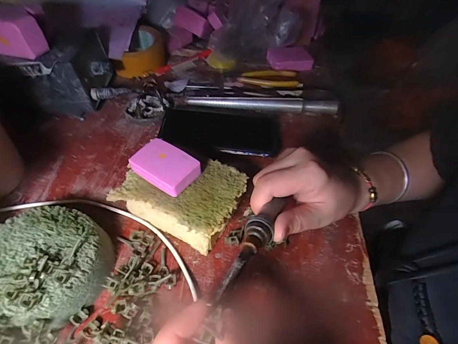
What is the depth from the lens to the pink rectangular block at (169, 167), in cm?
29.0
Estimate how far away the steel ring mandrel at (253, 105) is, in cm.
44.4
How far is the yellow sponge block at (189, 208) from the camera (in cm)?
30.5
